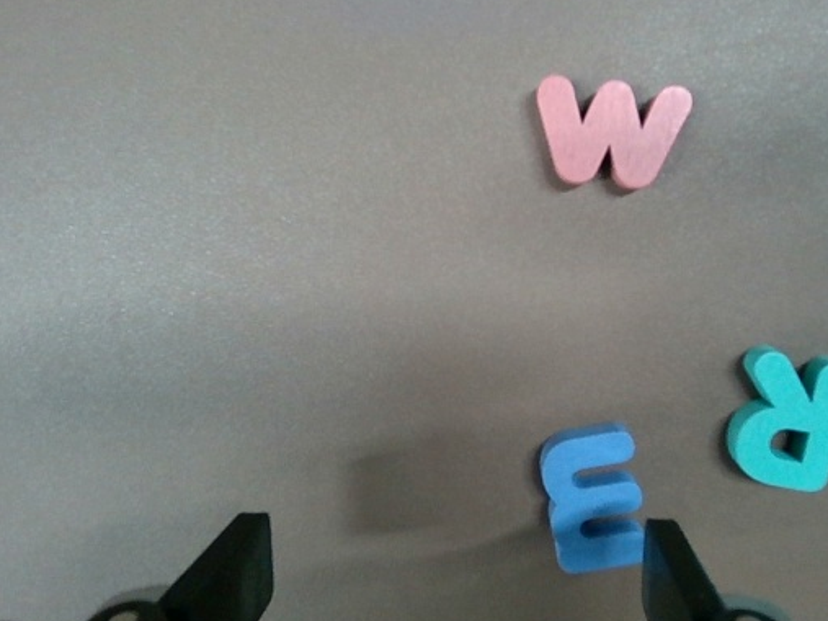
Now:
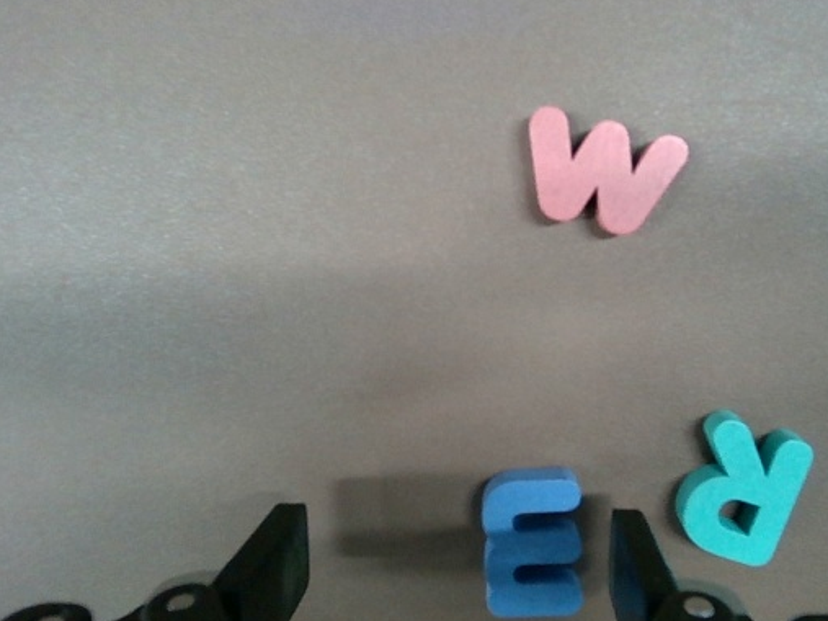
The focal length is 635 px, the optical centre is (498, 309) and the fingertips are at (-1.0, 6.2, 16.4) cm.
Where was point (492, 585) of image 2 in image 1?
[560, 543]
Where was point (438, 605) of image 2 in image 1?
[510, 570]
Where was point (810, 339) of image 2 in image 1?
out of view
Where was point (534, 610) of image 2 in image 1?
[605, 562]
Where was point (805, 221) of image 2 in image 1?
[815, 151]
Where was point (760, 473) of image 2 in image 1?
[805, 400]
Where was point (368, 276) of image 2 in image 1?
[402, 264]
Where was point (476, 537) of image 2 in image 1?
[540, 498]
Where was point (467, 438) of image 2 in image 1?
[518, 406]
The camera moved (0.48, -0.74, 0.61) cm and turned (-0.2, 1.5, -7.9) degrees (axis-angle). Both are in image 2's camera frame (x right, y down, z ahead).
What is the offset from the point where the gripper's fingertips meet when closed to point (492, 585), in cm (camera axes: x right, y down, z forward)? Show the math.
Match in image 1: (560, 543)
Lens distortion: small
Corrected for the turn = (560, 543) rotated by (0.2, -1.5, 7.9) degrees = (511, 545)
Shift in y = 545 - 585 = -40 px
Pixels from centre = 545 - 309 = 236 px
Depth = (focal length × move down - pixels from centre × move ahead) / shift = (635 × (-0.74) - 236 × 0.61) / (-40) = (-469.9 - 143.96) / (-40) = -613.86 / (-40) = 15.3 cm
Right of the camera = (x - centre x) × depth / focal length = (492 - 498) × 15.3 / 635 = -0.1 cm
Down from the camera = (y - centre y) × depth / focal length = (585 - 309) × 15.3 / 635 = 6.7 cm
From the fingertips = (right, down, depth) - fingertips = (-0.1, 6.7, 15.3) - (-1.0, 6.2, 16.4) = (0.9, 0.5, -1.1) cm
Between the fingers? yes
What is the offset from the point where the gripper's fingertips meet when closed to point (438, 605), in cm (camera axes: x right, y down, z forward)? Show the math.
Match in image 1: (510, 570)
Lens distortion: small
Corrected for the turn = (510, 570) rotated by (0.2, -1.5, 7.9) degrees = (458, 566)
Shift in y = 566 - 605 = -39 px
Pixels from centre = 566 - 309 = 257 px
Depth = (focal length × move down - pixels from centre × move ahead) / shift = (635 × (-0.74) - 257 × 0.61) / (-39) = (-469.9 - 156.77) / (-39) = -626.67 / (-39) = 16.1 cm
Right of the camera = (x - centre x) × depth / focal length = (438 - 498) × 16.1 / 635 = -1.5 cm
Down from the camera = (y - centre y) × depth / focal length = (605 - 309) × 16.1 / 635 = 7.5 cm
From the fingertips = (right, down, depth) - fingertips = (-1.5, 7.5, 16.1) - (-1.0, 6.2, 16.4) = (-0.5, 1.3, -0.3) cm
Between the fingers? maybe
